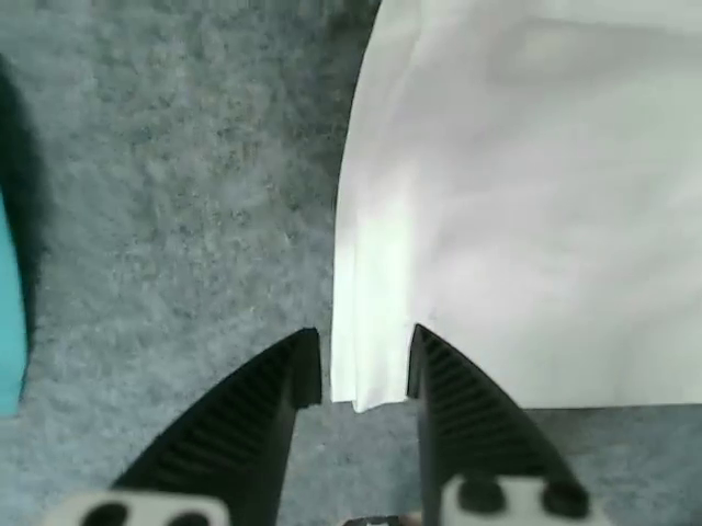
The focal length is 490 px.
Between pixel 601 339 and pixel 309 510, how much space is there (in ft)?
0.448

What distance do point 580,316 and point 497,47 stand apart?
3.72 inches

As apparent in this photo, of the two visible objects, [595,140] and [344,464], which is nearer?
[595,140]

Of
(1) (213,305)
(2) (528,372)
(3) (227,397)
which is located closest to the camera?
(3) (227,397)

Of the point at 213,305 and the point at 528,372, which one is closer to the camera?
the point at 213,305

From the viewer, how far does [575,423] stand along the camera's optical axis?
19.8cm

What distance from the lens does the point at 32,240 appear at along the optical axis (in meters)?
0.143

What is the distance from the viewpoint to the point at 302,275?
0.154 metres

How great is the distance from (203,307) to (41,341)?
0.054m

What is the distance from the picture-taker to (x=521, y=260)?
0.157 m

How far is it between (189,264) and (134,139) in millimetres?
39

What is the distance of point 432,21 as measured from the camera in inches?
4.75

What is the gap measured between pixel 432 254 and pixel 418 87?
1.98 inches

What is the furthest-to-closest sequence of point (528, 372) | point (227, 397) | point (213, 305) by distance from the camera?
point (528, 372) → point (213, 305) → point (227, 397)

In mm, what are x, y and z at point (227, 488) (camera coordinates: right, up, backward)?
(-20, -36, -81)

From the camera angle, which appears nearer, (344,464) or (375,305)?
(375,305)

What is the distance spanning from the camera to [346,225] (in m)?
0.146

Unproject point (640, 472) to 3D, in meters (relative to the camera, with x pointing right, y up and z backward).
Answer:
(0.128, -0.092, -0.219)

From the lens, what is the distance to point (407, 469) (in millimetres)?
205

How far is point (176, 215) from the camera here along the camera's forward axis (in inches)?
5.58

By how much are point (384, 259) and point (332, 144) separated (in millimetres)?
39

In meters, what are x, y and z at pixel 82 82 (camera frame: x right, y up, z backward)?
(-0.066, 0.045, -0.123)

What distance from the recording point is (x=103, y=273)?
0.149 meters
